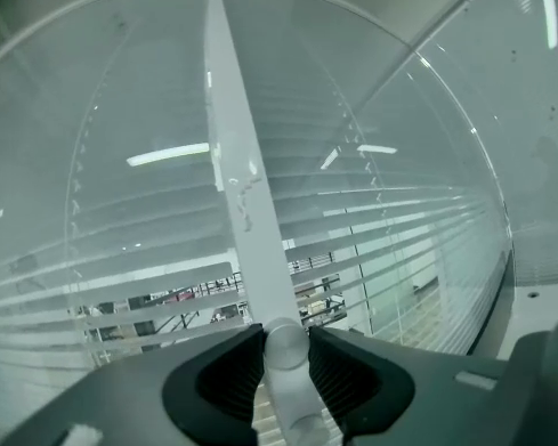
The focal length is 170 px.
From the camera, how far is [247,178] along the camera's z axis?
0.131 meters

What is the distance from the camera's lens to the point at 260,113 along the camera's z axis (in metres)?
0.196

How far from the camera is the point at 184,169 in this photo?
146 millimetres

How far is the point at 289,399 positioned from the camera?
0.084 metres

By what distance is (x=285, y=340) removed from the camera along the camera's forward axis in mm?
91

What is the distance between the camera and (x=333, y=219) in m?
0.183

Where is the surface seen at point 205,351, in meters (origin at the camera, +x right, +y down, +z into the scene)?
(-0.033, 0.056, 0.061)

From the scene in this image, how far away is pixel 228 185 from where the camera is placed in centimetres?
12.9

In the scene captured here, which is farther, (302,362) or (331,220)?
(331,220)

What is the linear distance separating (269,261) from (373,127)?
0.919ft

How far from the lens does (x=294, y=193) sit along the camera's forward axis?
178 mm

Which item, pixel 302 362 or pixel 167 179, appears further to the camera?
pixel 167 179

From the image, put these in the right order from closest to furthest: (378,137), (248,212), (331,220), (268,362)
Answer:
(268,362) < (248,212) < (331,220) < (378,137)

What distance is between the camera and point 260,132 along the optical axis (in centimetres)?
18.8

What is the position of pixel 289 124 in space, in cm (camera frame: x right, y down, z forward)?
(1.2, -12.2, 20.2)

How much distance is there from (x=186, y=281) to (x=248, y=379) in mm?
90

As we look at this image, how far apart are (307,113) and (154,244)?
0.771 ft

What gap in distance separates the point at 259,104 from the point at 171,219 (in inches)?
6.85

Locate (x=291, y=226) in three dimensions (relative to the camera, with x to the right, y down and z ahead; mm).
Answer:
(12, 3, 168)

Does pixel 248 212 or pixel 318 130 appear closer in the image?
pixel 248 212

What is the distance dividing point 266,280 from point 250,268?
0.013 m

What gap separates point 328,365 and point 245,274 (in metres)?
0.074

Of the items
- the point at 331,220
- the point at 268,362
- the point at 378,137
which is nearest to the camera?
the point at 268,362
